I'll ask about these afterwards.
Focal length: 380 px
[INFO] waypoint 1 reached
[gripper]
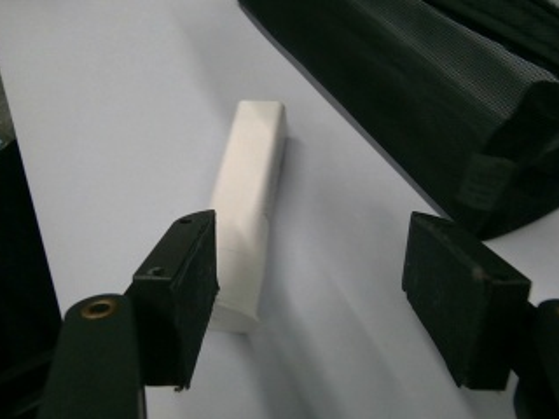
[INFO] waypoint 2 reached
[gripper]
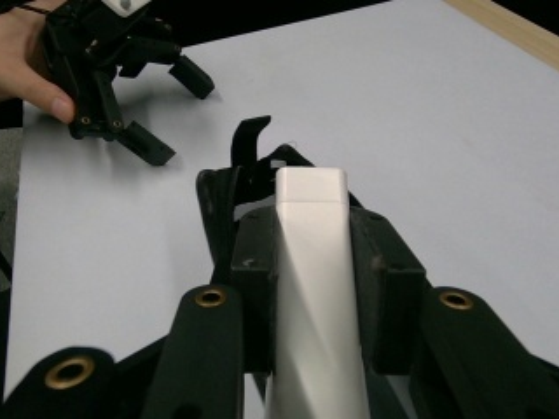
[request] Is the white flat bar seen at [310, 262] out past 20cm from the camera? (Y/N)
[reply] N
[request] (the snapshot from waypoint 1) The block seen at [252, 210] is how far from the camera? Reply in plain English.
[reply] Approximately 12.7cm.
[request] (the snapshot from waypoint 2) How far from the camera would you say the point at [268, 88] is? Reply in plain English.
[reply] The camera is 38.1cm from the point at [268, 88].
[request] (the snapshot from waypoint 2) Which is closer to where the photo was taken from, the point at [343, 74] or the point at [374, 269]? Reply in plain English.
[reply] That would be the point at [374, 269].
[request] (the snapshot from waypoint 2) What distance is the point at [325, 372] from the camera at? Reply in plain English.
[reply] Depth: 7.8cm.
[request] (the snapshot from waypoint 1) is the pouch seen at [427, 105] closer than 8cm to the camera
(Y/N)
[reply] N
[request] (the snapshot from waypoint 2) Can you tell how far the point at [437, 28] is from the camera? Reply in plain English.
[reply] 44.3cm, roughly.
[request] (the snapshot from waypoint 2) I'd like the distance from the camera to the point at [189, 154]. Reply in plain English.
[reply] Roughly 32.3cm.
